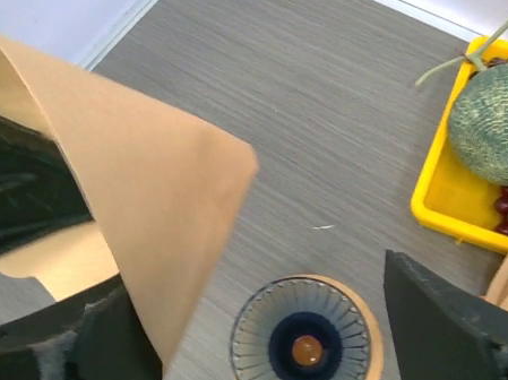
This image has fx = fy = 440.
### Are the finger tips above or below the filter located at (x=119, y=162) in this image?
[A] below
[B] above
[A] below

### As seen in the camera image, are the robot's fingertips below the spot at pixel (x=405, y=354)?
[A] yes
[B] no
[B] no

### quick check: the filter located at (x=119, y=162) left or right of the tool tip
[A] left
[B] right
[A] left

